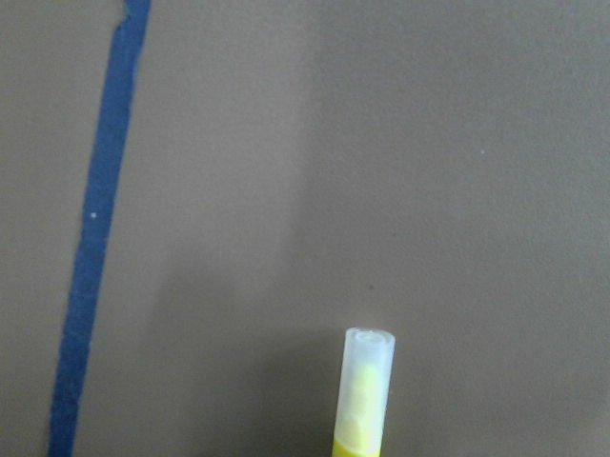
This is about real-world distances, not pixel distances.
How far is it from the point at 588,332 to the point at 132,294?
0.153 metres

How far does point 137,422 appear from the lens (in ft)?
0.500

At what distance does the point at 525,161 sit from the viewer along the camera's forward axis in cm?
14.1

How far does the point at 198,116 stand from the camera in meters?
0.141

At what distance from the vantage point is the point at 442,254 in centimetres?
14.4

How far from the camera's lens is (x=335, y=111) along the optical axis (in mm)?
140

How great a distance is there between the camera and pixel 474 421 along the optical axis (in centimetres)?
15.0

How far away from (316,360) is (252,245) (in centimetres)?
4.5

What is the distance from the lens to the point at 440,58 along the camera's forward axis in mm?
138

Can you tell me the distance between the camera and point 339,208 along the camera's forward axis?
14.3 centimetres

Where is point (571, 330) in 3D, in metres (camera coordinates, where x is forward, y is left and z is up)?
(0.147, -0.088, -0.035)

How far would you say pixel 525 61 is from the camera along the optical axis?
13.7cm

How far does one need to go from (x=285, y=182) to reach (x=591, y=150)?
0.322 feet

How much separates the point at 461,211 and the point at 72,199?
0.127m

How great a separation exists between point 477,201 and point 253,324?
8.4cm

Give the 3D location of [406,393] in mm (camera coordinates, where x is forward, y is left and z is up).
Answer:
(150, -34, -57)

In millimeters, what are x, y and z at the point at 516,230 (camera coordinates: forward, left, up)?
(143, -68, -1)
